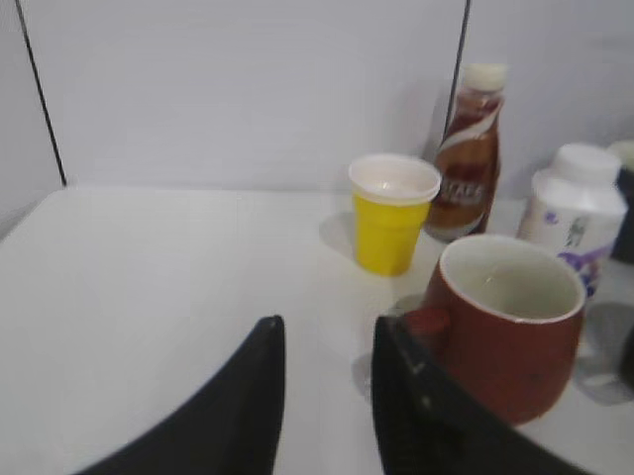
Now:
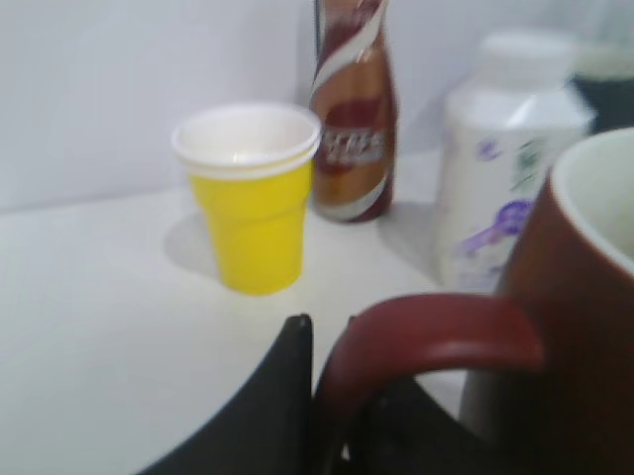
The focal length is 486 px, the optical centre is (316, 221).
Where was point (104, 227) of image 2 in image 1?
[281, 213]
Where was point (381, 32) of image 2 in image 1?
[495, 124]
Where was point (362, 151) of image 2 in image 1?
[467, 197]
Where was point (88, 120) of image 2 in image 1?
[284, 141]
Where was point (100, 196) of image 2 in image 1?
[278, 191]
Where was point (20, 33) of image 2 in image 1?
[260, 84]
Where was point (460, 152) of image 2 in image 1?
[532, 215]
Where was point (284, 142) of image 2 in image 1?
[416, 184]
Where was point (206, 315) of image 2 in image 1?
[346, 283]
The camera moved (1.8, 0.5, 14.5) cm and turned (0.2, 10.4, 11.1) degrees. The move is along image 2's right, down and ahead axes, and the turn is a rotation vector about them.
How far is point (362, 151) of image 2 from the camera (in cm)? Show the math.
Match in image 1: (467, 197)
Lens distortion: small
With the camera's turn undone = (467, 197) rotated by (-0.2, -10.4, -11.1) degrees = (368, 180)
Parallax in y = 180 - 151 = 29 px
Pixels from centre = 180 - 221 = -41 px
Depth = (focal length * move down - pixels from centre * move ahead) / parallax = (486 * 0.5 - (-41) * 14.5) / 29 = (243 - (-594.5)) / 29 = 837.5 / 29 = 28.9 cm
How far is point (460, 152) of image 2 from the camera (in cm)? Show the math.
Match in image 1: (532, 215)
Lens distortion: small
With the camera's turn undone = (532, 215) rotated by (-0.2, -10.4, -11.1) degrees = (429, 186)
Parallax in y = 186 - 152 = 34 px
Pixels from centre = 186 - 221 = -35 px
Depth = (focal length * move down - pixels from centre * move ahead) / parallax = (486 * 0.5 - (-35) * 14.5) / 34 = (243 - (-507.5)) / 34 = 750.5 / 34 = 22.1 cm
